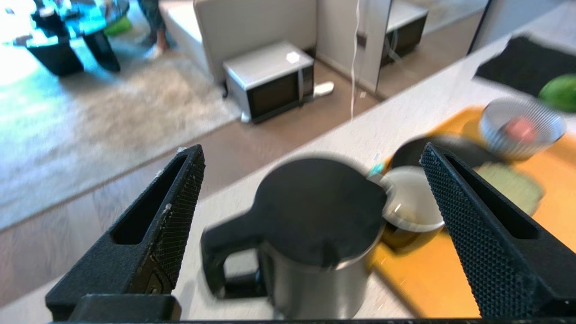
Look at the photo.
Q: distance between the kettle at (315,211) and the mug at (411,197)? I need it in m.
~0.211 m
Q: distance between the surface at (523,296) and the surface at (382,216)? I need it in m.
~0.166 m
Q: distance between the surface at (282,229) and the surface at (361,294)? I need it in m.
~0.146 m
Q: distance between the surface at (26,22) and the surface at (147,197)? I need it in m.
~2.772 m
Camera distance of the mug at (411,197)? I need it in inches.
~15.2 in
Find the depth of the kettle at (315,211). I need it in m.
~0.233 m
